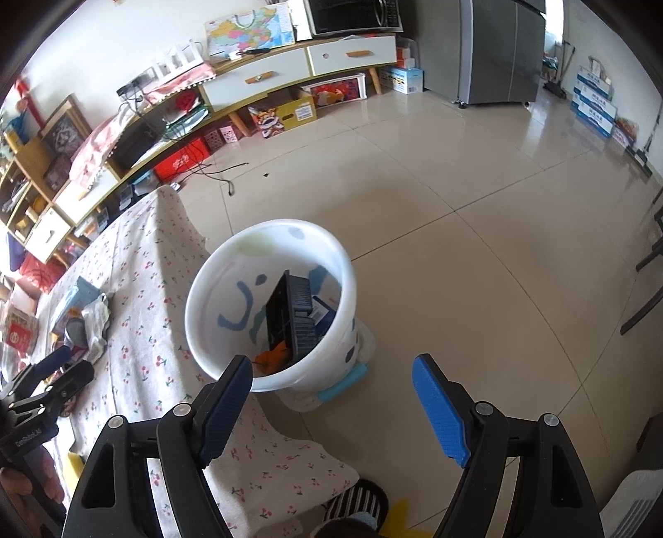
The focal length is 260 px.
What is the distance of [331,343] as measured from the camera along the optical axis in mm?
203

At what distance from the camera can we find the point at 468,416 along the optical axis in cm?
6.8

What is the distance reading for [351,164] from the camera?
79.1cm

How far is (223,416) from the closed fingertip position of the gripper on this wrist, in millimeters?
67

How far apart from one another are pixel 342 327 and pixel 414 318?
357 millimetres

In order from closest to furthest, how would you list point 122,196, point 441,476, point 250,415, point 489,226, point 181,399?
point 181,399
point 250,415
point 441,476
point 489,226
point 122,196

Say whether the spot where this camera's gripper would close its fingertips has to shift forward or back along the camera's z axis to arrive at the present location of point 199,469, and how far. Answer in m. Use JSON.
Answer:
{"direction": "back", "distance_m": 0.081}

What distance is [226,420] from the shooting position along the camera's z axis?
77mm

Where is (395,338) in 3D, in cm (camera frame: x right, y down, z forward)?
(12.7, 9.7, 51.1)

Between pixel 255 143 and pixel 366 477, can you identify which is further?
pixel 255 143

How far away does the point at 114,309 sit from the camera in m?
0.26

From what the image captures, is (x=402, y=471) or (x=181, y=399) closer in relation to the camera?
(x=181, y=399)

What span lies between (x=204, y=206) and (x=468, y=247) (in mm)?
875

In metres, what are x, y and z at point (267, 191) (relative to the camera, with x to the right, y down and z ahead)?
(-0.222, -0.336, 0.789)

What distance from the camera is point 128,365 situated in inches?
8.45

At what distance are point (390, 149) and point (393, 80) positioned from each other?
2.458 feet

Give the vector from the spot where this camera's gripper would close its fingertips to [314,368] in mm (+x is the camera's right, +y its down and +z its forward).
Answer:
(-17, 26, 72)

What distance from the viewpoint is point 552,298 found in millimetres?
476

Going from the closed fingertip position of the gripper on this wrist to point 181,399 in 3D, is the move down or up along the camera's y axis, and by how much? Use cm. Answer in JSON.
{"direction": "down", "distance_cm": 6.5}

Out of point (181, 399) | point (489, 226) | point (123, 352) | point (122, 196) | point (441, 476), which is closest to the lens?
point (181, 399)

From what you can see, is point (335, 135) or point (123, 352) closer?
point (123, 352)

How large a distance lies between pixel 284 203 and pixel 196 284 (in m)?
0.55

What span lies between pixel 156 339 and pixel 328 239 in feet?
0.72

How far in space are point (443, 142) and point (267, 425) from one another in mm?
1054

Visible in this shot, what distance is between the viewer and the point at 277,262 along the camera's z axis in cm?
33.6

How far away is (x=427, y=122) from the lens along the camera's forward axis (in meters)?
0.89

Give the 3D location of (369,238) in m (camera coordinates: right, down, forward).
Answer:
(0.090, -0.134, 0.633)
